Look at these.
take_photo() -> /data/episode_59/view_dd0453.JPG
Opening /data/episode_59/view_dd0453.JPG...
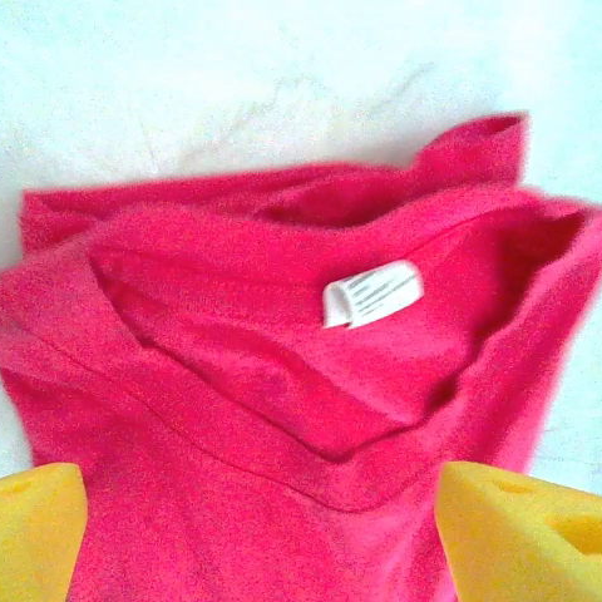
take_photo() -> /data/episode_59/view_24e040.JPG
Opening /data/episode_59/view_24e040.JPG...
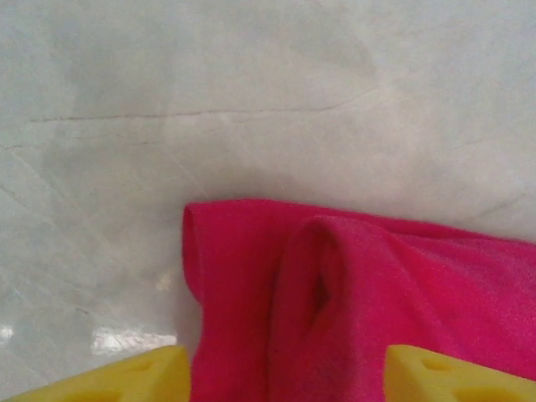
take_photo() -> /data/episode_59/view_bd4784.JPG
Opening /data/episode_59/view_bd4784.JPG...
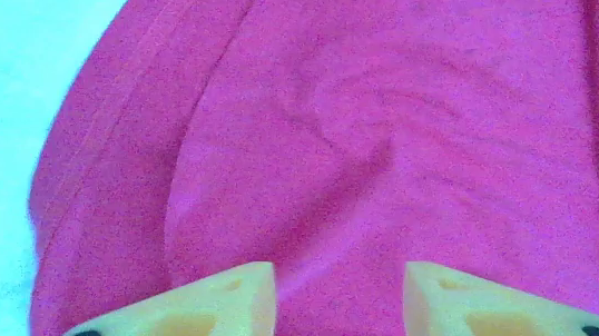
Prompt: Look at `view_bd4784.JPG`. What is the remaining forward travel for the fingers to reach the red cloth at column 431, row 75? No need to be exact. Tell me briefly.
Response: Approx. 6 inches.

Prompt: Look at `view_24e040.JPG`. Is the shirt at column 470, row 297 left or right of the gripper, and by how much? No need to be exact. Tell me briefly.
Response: About 3 inches right.

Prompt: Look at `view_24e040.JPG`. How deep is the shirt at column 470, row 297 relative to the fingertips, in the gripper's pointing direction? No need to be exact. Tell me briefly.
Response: Approx. 3 inches.

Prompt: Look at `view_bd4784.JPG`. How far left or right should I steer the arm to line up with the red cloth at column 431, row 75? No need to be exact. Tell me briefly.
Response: I'd say 2 inches right.

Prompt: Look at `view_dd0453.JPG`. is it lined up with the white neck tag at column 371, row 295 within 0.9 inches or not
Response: No.

